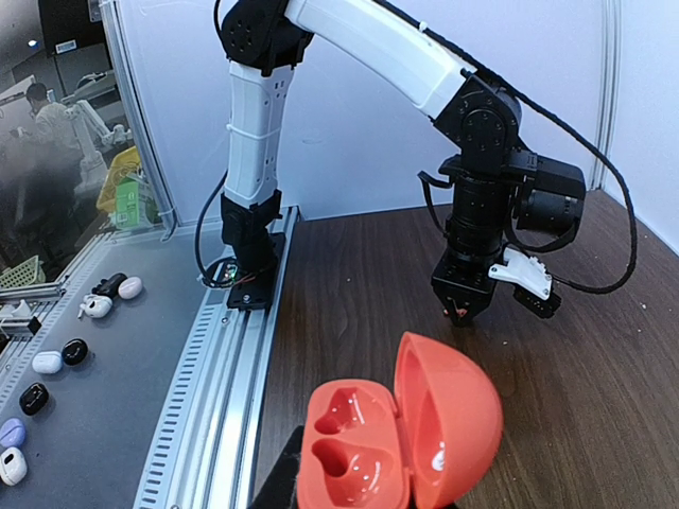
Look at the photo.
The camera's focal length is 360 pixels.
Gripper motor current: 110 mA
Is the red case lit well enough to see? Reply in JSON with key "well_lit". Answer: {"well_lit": true}
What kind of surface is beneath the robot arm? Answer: A dark brown wood-look surface
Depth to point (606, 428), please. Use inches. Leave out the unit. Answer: 10.7
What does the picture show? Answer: An open, empty red earbud case is in the foreground, with a black-and-white robot arm over a dark wood-look surface and several small earbud cases on a grey surface to the left.
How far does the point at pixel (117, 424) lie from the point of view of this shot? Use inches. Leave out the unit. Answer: 13.7
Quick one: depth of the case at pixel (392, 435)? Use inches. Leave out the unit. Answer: 2.7
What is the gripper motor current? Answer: The gripper motor current is 110 mA.
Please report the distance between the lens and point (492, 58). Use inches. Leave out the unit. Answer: 23.1
